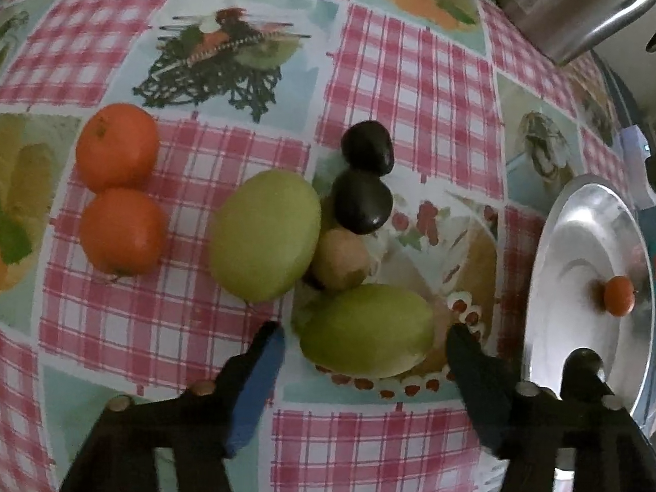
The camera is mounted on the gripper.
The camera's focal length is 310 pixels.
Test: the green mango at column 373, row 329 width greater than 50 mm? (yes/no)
no
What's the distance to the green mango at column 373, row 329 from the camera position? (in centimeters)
I'd say 11 cm.
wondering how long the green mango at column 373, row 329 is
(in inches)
About 2 in, I think.
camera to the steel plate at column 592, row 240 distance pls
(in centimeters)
22 cm or so.
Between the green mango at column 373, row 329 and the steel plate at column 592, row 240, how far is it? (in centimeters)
Somewhere around 23 cm.
